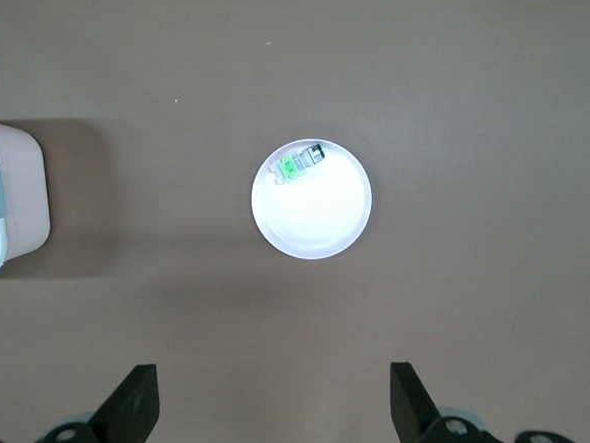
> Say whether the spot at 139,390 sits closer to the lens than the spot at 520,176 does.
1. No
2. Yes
2.
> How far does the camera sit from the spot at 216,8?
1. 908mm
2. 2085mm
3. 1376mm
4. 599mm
4.
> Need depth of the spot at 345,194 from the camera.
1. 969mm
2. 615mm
2.
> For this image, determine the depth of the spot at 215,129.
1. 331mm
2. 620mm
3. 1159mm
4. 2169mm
2.
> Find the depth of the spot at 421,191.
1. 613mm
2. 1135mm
1.
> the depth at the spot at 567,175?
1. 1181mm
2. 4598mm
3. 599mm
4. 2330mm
3.
